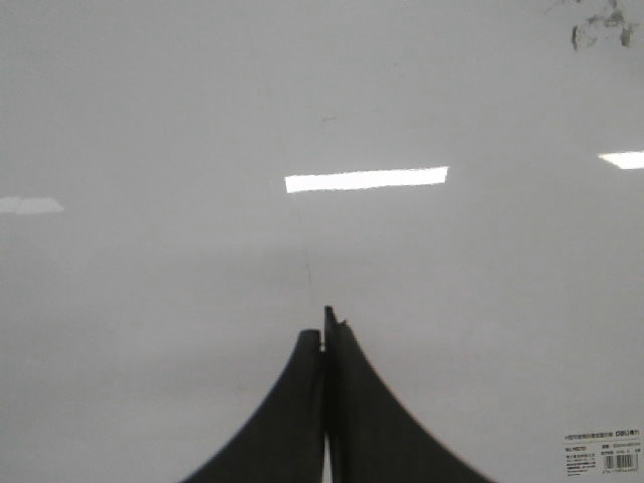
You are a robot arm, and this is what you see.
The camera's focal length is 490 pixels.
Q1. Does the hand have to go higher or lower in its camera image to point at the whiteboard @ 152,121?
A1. Up

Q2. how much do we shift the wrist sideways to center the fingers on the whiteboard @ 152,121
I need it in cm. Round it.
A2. Left 11 cm

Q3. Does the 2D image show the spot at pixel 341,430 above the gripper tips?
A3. No

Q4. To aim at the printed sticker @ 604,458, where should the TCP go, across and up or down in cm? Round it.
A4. Right 18 cm / down 17 cm

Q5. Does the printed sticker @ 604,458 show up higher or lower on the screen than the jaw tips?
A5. Lower

